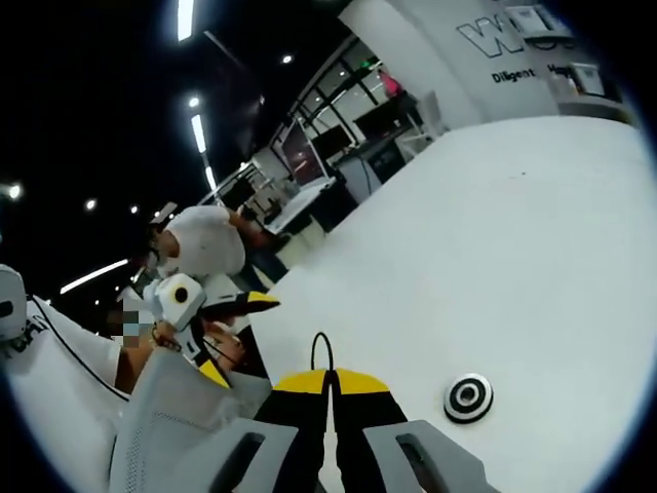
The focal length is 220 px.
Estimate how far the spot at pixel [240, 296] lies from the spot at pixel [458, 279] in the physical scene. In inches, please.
roughly 12 in

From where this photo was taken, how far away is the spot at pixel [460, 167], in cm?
About 46 cm.

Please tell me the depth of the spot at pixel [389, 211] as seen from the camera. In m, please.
About 0.51 m from the camera.

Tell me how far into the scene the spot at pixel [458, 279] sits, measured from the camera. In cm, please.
The depth is 24 cm.

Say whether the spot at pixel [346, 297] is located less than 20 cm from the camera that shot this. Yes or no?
no

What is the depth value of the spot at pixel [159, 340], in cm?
Looks like 26 cm.

